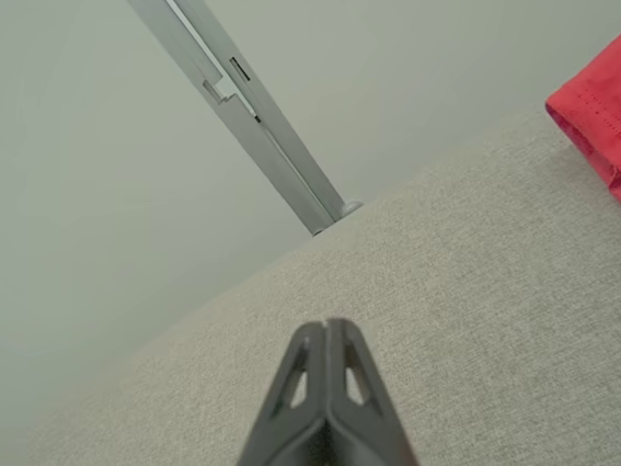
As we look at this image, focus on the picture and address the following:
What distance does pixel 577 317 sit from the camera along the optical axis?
0.241 meters

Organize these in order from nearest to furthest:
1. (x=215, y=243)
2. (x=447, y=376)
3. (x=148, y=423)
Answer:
(x=447, y=376) < (x=148, y=423) < (x=215, y=243)

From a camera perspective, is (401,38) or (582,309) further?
(401,38)

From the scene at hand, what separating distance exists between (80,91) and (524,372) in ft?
2.319

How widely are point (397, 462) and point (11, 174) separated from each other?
86.8 cm

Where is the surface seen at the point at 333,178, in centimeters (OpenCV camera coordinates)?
(3.4, -8.0, 82.7)

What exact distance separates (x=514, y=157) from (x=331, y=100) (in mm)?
422

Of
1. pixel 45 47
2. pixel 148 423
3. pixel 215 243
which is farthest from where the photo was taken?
pixel 215 243

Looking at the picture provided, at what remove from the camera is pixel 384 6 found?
2.369 feet

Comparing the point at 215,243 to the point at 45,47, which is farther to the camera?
the point at 215,243

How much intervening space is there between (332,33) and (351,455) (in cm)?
72.5

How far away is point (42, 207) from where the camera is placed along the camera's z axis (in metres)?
0.825

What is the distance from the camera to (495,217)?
0.339 meters

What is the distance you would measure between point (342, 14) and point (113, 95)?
1.070 feet

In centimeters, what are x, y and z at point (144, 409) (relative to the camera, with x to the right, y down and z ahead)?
(-13.4, 14.1, 41.8)

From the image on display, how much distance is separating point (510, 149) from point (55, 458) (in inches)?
17.89

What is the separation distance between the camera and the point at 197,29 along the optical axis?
0.728 meters

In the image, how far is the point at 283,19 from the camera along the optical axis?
729 mm

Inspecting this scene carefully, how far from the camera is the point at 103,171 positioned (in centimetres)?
80.3

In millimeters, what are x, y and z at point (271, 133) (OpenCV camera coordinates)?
(-57, -140, 790)

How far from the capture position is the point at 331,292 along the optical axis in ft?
1.260

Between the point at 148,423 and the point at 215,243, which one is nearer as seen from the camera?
the point at 148,423

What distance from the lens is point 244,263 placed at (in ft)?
2.863
